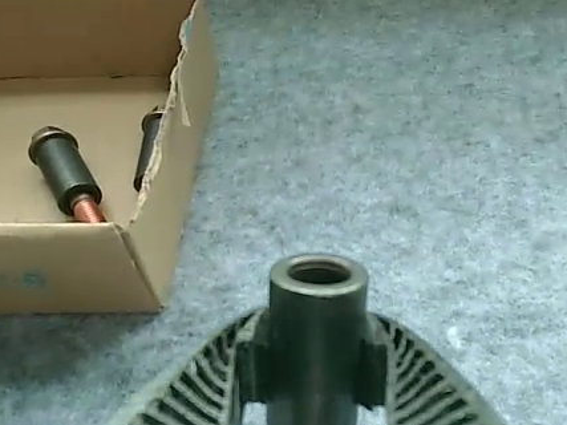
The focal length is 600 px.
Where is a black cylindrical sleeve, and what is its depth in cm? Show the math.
Position in the image: (318, 397)
Edge pixels: (270, 355), (359, 355)
Span in pixels = 359 - 270 = 89 px
True span ≈ 1.6 cm
Distance = focal length × true span / span in pixels = 600 × 1.6 / 89 = 10.8 cm
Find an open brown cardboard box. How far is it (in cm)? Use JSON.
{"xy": [31, 271], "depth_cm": 20.8}
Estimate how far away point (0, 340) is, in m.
0.224
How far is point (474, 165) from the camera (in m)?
0.273
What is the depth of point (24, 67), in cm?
30.8
